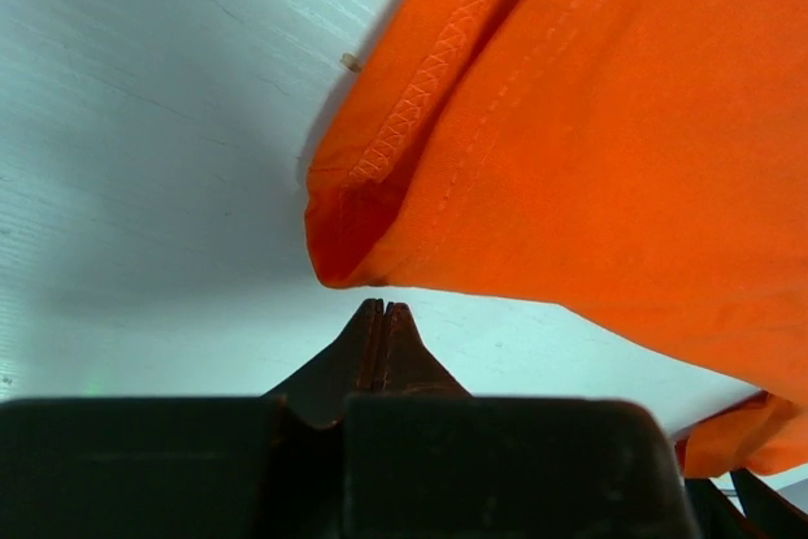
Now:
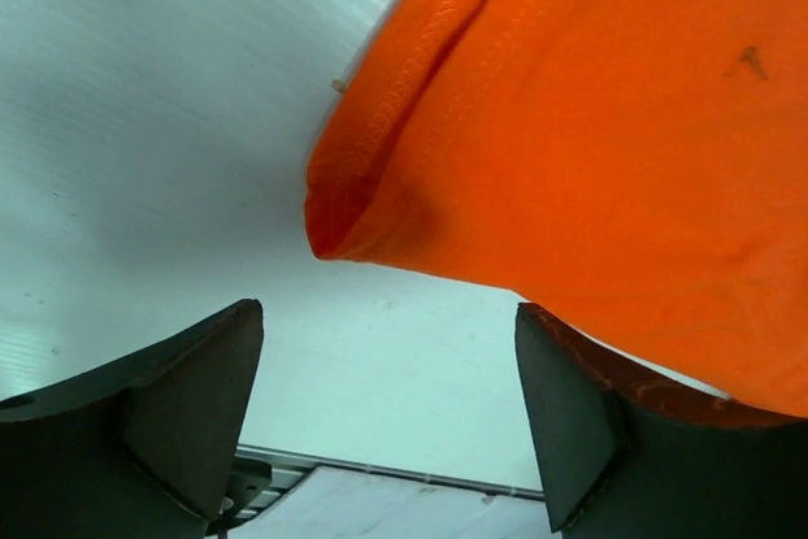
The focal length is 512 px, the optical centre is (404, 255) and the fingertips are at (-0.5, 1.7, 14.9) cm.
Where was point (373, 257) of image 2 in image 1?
[395, 280]
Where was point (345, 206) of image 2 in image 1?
[358, 218]
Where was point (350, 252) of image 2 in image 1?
[366, 278]
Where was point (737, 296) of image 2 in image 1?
[804, 299]
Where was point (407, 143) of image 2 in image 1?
[443, 138]
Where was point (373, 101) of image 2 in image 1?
[397, 84]
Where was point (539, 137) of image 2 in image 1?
[609, 125]
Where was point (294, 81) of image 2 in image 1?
[290, 55]
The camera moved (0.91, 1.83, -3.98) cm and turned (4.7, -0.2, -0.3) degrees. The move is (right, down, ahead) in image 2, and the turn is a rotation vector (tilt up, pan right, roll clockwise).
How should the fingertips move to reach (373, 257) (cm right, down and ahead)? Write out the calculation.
Same point in image 1: (395, 280)
Lens distortion: small
Corrected for the turn = (395, 280) rotated by (-4.7, 0.2, 0.3) degrees = (396, 322)
Shift in y = 322 - 257 = 65 px
Pixels from centre = 322 - 255 = 67 px
Depth = (focal length * move down - pixels from centre * move ahead) / shift = (512 * 1.83 - 67 * (-3.98)) / 65 = (936.96 - (-266.66)) / 65 = 1203.62 / 65 = 18.5 cm
Right of the camera = (x - centre x) * depth / focal length = (373 - 404) * 18.5 / 512 = -1.1 cm
Down from the camera = (y - centre y) * depth / focal length = (257 - 255) * 18.5 / 512 = 0.1 cm
Offset = (right, down, depth) - fingertips = (-1.1, 0.1, 18.5) - (-0.5, 1.7, 14.9) = (-0.6, -1.6, 3.6) cm
If I closed now, would that point be between the fingertips? no
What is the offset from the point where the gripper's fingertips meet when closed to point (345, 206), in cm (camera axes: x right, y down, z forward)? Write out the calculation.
Same point in image 1: (358, 218)
Lens distortion: small
Corrected for the turn = (358, 218) rotated by (-4.7, 0.2, 0.3) degrees = (360, 260)
Shift in y = 260 - 206 = 54 px
Pixels from centre = 260 - 255 = 5 px
Depth = (focal length * move down - pixels from centre * move ahead) / shift = (512 * 1.83 - 5 * (-3.98)) / 54 = (936.96 - (-19.9)) / 54 = 956.86 / 54 = 17.7 cm
Right of the camera = (x - centre x) * depth / focal length = (345 - 404) * 17.7 / 512 = -2.0 cm
Down from the camera = (y - centre y) * depth / focal length = (206 - 255) * 17.7 / 512 = -1.7 cm
Offset = (right, down, depth) - fingertips = (-2.0, -1.7, 17.7) - (-0.5, 1.7, 14.9) = (-1.5, -3.4, 2.8) cm
If I closed now, would that point be between the fingertips? no
